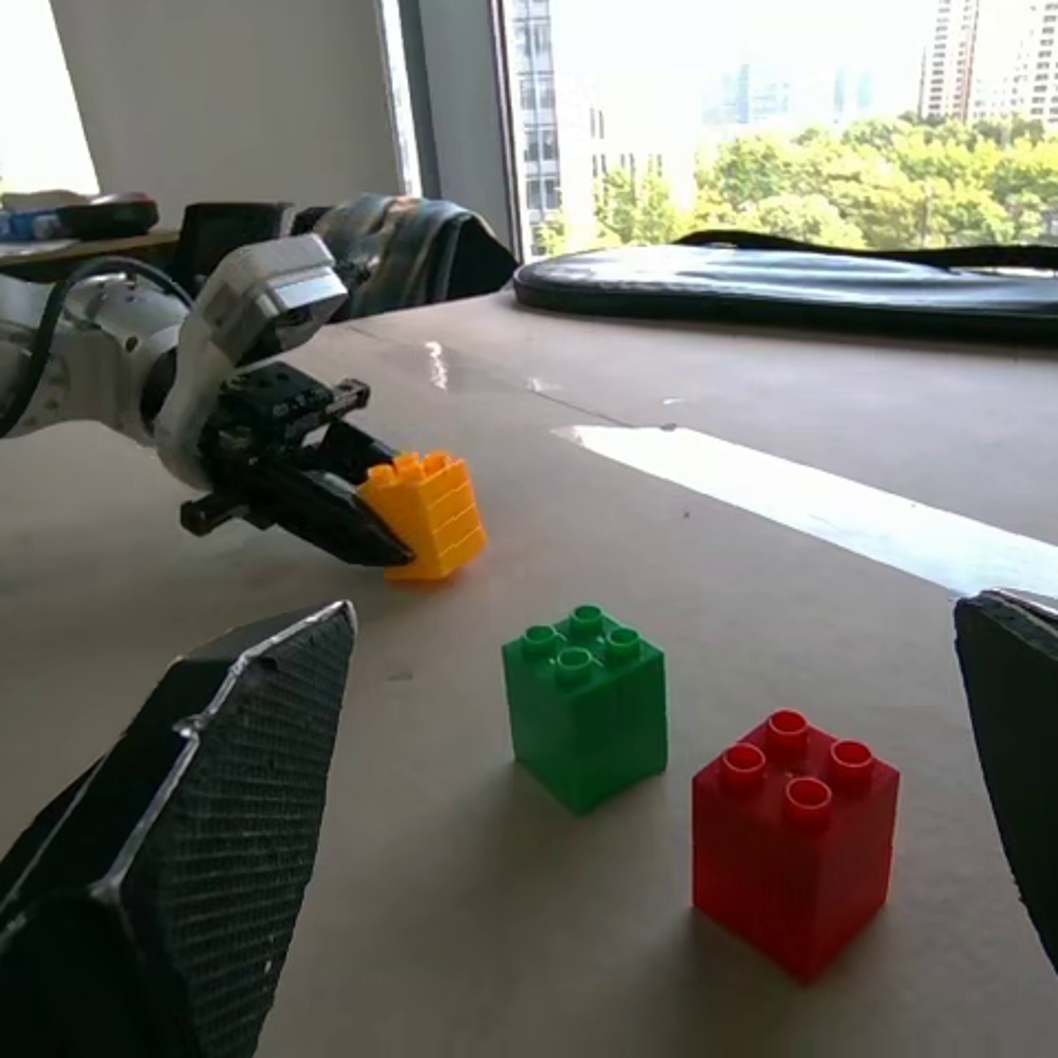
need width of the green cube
approx. 4.3 cm
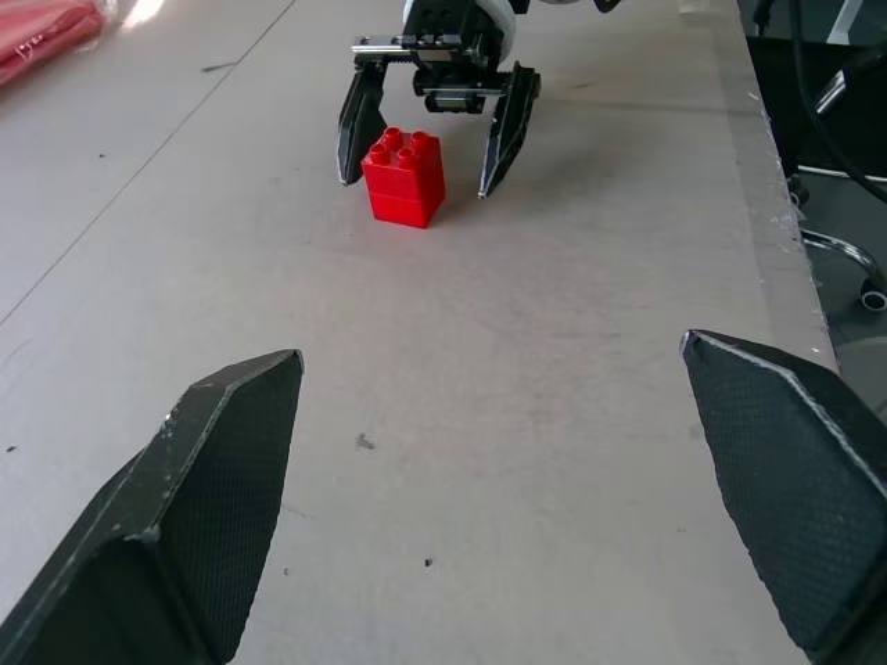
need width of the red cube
approx. 4.0 cm
